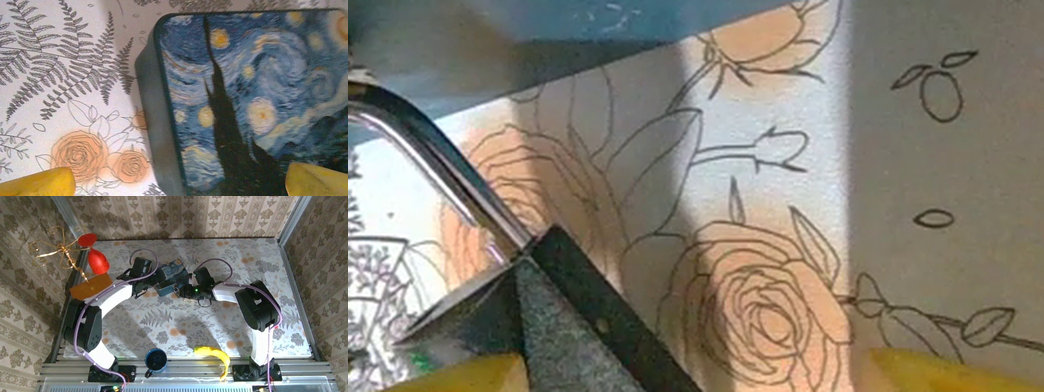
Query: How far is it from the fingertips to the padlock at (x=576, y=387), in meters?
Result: ~0.015 metres.
